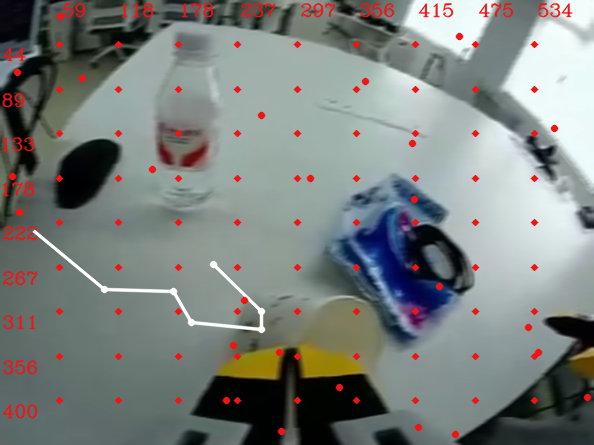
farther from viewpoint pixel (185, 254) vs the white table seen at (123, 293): Pixel (185, 254)
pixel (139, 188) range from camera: 0.270 m
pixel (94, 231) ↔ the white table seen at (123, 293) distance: 0.077 m
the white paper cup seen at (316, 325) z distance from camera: 0.125 m
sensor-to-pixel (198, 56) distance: 0.159 m
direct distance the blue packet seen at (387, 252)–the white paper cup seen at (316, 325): 0.174 m
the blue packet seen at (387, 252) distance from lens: 0.276 m
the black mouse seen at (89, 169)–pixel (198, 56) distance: 0.184 m
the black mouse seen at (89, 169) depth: 0.236 m
